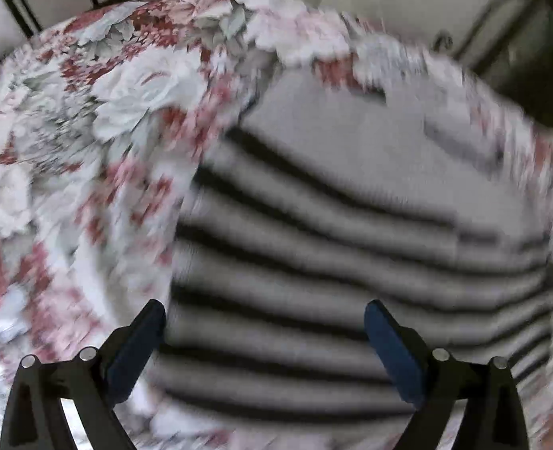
<question>Say the depth of point (x=88, y=384). Reply in plain English.</question>
<answer>The range from the camera to point (x=88, y=384) is 41 mm.</answer>
<question>Say the depth of point (x=451, y=279). Reply in plain English.</question>
<answer>The range from the camera to point (x=451, y=279) is 142 mm.</answer>
<question>Say the depth of point (x=414, y=305). Reply in plain English.</question>
<answer>The range from the camera to point (x=414, y=305) is 137 mm.</answer>
<question>Say the depth of point (x=437, y=236). Reply in plain English.</question>
<answer>The range from the camera to point (x=437, y=236) is 148 mm.</answer>
